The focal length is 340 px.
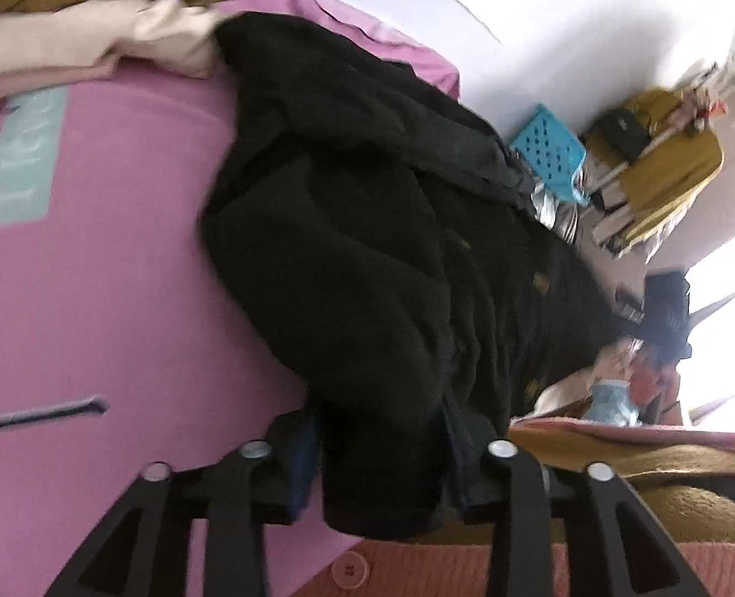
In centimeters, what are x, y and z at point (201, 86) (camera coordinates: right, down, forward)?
(-13.3, -16.9, 20.5)

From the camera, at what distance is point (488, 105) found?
2.502 ft

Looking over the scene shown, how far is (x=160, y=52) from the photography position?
164 millimetres

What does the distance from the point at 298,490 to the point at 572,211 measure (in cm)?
140.4

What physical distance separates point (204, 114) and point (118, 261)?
0.437 feet

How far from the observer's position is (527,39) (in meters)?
0.547

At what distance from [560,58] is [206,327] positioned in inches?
40.19

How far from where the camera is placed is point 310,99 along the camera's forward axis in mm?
172

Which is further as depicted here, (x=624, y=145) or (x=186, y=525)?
(x=624, y=145)

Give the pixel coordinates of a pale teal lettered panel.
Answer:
(23, 159)

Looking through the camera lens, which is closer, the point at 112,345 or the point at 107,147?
the point at 112,345

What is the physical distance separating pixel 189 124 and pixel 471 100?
76.6cm

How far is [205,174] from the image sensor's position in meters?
0.176

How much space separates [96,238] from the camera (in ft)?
0.401

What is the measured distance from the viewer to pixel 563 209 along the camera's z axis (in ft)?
3.734

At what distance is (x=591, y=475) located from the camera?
2.38 inches

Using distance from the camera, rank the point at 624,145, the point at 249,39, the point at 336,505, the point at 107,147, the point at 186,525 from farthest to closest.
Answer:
the point at 624,145
the point at 249,39
the point at 107,147
the point at 336,505
the point at 186,525

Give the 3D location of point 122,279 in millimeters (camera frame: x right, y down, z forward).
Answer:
(-112, -9, 124)
